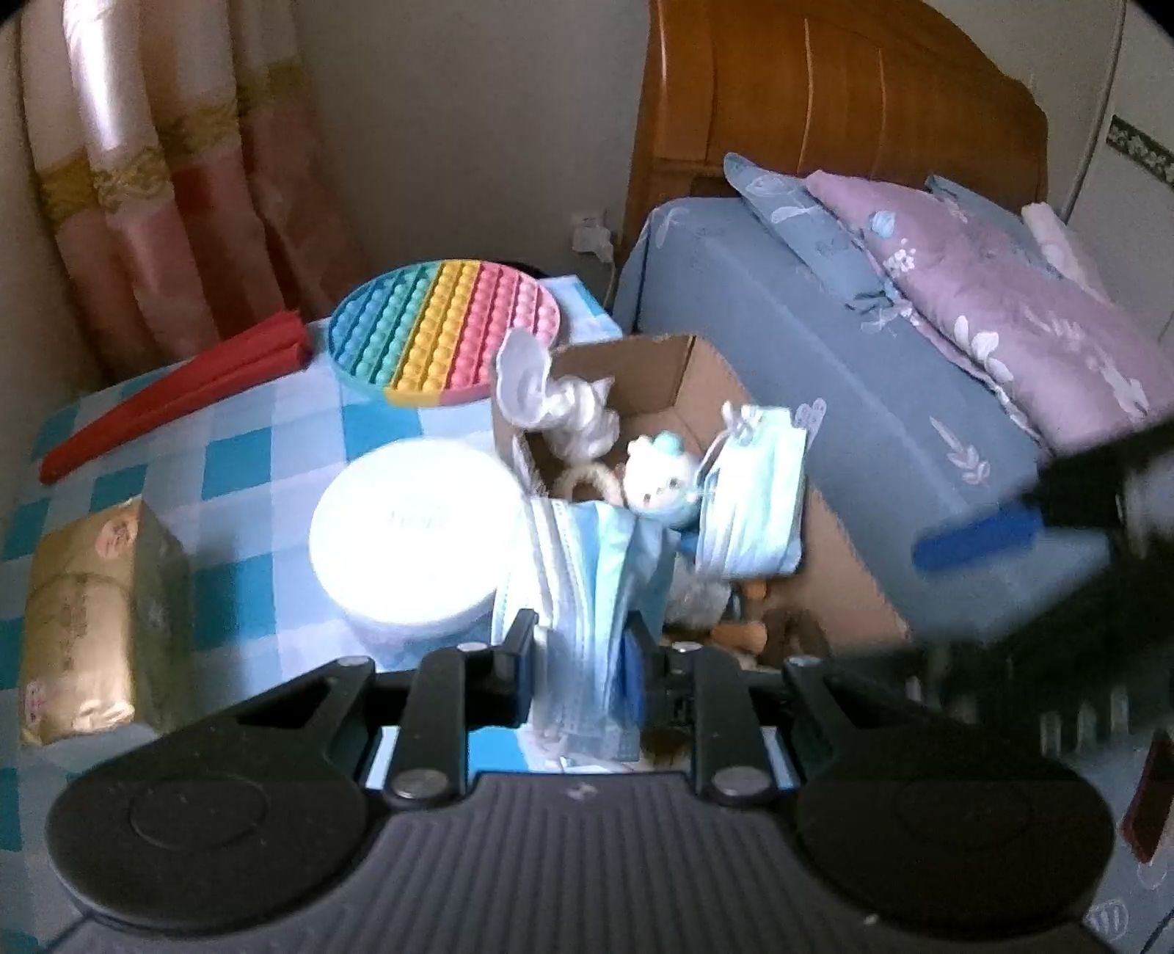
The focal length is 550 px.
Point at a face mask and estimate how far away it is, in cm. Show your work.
Position in the image: (585, 564)
Endpoints: (553, 750), (599, 503)
Span in the image = √((599 − 553)² + (750 − 503)²) = 251 px
True span ≈ 6.8 cm
Depth = focal length × true span ÷ span in the image = 550 × 6.8 ÷ 251 = 14.9 cm
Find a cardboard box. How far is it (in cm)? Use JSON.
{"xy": [674, 382], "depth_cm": 35.7}
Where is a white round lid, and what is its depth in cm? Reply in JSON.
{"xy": [413, 528], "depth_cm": 20.8}
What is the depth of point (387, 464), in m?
0.227
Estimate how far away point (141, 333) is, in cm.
43.9
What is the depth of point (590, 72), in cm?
84.9
